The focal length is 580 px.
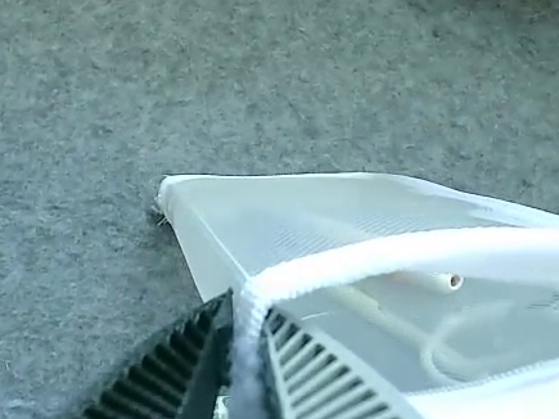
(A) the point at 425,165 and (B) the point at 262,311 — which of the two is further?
(A) the point at 425,165

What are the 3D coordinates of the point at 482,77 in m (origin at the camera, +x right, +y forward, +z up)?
(0.123, 0.363, 0.080)

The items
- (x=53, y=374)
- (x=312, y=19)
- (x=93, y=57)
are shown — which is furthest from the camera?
(x=312, y=19)

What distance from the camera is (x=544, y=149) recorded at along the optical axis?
35.5 centimetres

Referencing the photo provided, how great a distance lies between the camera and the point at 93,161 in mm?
313

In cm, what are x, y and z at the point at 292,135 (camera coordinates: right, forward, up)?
(0.7, 33.4, 4.2)

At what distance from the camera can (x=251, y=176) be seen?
1.057 ft

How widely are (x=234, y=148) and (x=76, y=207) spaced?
0.092m

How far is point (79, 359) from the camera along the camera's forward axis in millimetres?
283

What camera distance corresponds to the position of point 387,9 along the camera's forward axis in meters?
0.367

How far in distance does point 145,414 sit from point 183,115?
253 millimetres

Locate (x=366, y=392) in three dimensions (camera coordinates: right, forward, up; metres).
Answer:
(0.015, 0.097, -0.031)

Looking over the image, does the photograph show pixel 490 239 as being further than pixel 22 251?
No

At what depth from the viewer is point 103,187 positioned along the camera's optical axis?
309 millimetres

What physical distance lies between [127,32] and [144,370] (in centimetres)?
27.6

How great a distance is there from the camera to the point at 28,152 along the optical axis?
12.17 inches

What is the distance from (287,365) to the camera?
107 millimetres

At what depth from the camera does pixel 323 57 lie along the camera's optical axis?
0.351 metres

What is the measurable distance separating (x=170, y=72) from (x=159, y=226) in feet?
0.301

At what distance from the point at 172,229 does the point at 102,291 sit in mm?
48

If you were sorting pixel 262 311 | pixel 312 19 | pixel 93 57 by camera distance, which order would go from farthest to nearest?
1. pixel 312 19
2. pixel 93 57
3. pixel 262 311

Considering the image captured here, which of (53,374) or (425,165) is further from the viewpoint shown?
(425,165)

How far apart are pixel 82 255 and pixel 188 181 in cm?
6.7
